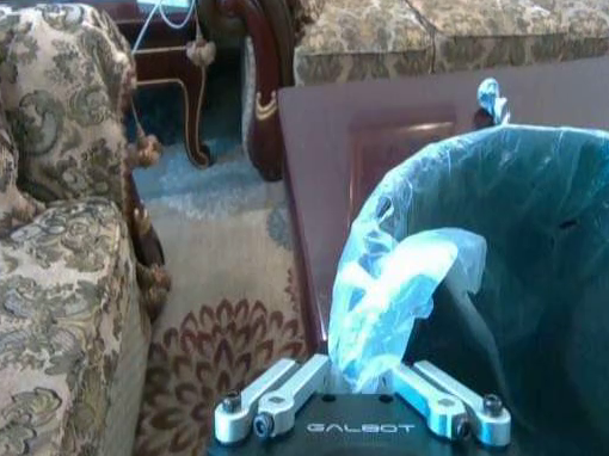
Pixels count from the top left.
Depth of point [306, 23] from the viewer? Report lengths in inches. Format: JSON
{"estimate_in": 55.4}
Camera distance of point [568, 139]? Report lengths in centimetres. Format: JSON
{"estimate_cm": 21.2}
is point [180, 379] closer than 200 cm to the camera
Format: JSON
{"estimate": true}
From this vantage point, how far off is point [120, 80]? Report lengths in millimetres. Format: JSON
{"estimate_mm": 869}
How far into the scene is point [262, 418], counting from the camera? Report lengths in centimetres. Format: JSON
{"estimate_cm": 12.2}
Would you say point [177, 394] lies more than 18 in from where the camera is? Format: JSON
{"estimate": true}
